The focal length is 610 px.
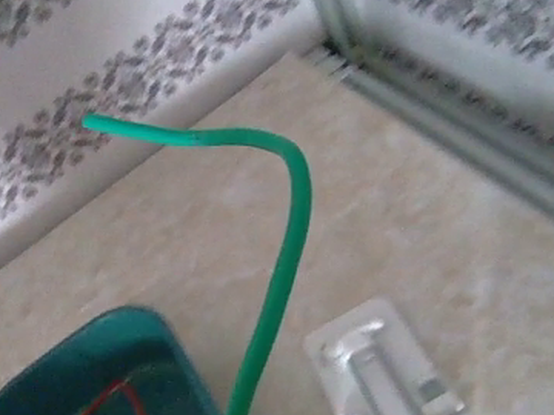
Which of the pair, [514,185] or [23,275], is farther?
[23,275]

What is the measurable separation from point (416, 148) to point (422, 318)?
6.23 inches

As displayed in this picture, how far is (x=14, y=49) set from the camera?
20.90 inches

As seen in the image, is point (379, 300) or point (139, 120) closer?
point (379, 300)

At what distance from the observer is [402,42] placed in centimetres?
61.1

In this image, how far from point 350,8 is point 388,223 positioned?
28.1 cm

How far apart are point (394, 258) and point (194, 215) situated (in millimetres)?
194

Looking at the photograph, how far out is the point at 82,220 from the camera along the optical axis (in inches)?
23.95

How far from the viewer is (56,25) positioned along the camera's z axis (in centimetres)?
53.9

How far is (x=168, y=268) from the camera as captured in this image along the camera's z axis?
517mm

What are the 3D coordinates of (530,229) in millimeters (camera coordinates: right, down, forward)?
(167, 15, 417)

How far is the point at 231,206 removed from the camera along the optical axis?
53.8cm

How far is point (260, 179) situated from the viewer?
54.8cm

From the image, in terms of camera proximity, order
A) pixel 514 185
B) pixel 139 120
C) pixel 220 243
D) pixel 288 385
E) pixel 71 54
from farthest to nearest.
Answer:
pixel 139 120 → pixel 71 54 → pixel 220 243 → pixel 514 185 → pixel 288 385

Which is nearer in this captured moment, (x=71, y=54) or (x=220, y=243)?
(x=220, y=243)

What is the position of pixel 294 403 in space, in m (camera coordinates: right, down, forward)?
(0.012, 0.129, 0.393)

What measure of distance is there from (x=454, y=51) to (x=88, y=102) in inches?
13.41

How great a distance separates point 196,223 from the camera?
54.1cm

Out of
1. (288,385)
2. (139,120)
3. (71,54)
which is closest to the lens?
(288,385)

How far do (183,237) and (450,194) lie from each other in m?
0.226

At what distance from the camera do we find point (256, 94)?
24.94 inches

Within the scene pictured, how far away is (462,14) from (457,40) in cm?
3.2

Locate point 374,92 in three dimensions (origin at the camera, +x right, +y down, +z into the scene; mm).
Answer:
(90, -106, 585)
